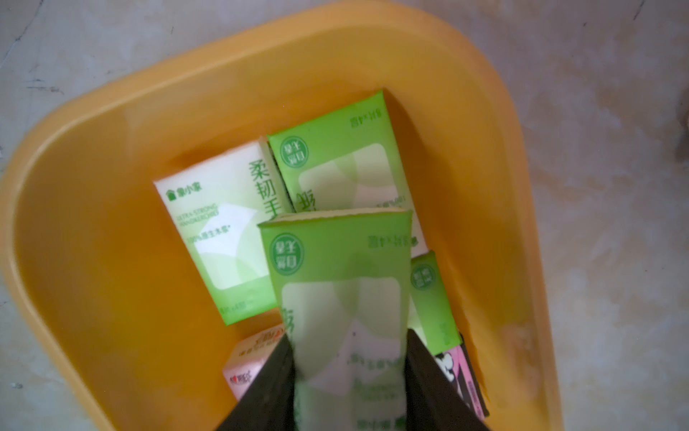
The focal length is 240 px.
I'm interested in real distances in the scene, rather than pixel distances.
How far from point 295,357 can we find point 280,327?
0.237ft

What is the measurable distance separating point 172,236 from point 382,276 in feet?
0.355

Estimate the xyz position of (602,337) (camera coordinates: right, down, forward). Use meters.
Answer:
(0.181, 0.082, 0.170)

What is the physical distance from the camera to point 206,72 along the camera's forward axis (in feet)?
0.218

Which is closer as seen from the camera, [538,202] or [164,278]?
[164,278]

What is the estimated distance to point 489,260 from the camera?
0.338ft

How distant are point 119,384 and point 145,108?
9.5 centimetres

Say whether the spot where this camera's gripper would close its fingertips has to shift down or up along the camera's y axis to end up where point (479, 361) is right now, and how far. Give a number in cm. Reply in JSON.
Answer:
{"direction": "down", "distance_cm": 3.2}

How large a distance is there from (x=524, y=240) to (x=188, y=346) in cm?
15.2

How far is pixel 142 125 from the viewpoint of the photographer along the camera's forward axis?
0.079 meters

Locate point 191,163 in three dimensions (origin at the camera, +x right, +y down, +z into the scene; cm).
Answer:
(-7.4, -2.2, 11.6)

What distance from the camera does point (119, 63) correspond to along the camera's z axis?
0.121 m

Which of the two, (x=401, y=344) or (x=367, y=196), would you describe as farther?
(x=367, y=196)

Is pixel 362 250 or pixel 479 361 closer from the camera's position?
pixel 362 250

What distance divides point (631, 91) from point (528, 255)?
0.137m

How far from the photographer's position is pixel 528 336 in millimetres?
93

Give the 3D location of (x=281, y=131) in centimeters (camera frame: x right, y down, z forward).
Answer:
(-2.6, -3.2, 10.1)

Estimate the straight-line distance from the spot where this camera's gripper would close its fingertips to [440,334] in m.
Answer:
0.058

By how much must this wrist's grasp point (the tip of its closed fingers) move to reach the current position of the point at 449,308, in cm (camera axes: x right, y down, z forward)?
(5.3, -0.5, 2.9)

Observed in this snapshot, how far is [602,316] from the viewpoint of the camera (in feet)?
0.545

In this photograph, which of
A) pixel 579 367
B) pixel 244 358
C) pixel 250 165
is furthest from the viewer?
pixel 579 367

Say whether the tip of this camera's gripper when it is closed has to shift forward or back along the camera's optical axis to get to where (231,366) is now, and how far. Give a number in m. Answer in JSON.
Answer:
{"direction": "forward", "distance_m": 0.033}

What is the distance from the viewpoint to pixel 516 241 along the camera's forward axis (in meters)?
0.084

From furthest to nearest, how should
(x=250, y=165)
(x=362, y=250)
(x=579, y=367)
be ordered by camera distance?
(x=579, y=367)
(x=250, y=165)
(x=362, y=250)

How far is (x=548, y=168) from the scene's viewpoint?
14.2 centimetres

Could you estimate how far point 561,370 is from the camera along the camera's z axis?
0.174m

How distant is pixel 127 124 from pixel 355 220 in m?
0.077
